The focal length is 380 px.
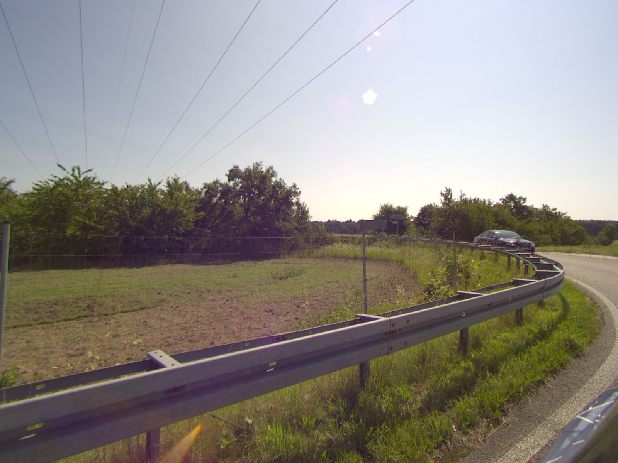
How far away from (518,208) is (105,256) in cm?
5923

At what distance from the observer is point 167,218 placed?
2549cm

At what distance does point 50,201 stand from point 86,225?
183 inches

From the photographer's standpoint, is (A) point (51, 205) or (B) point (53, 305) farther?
(A) point (51, 205)

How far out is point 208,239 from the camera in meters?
31.6

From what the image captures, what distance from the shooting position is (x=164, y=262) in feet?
81.5

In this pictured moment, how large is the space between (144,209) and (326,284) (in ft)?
49.1

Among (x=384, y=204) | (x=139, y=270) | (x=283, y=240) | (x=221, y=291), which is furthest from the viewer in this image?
(x=384, y=204)

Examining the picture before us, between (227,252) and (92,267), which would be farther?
(227,252)

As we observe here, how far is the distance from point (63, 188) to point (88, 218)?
3060 mm

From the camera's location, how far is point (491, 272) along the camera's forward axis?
1516 cm

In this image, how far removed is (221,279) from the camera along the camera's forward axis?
16.9 metres

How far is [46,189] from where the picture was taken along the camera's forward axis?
856 inches

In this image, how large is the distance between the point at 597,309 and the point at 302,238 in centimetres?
2534

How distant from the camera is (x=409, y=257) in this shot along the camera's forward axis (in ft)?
72.2

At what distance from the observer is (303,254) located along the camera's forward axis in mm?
29748

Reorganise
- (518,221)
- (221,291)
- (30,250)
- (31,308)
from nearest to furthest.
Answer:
(31,308) < (221,291) < (30,250) < (518,221)

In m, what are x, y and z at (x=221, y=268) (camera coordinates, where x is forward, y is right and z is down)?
(21.75, -5.06, 2.06)

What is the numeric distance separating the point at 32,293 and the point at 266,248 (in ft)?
57.1

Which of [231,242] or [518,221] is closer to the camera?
[231,242]

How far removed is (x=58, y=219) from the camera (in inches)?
898

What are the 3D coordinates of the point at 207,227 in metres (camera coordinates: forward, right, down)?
(30.47, -8.26, -0.30)

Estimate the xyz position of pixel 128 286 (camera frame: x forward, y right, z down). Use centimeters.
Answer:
(1455, -706, 208)
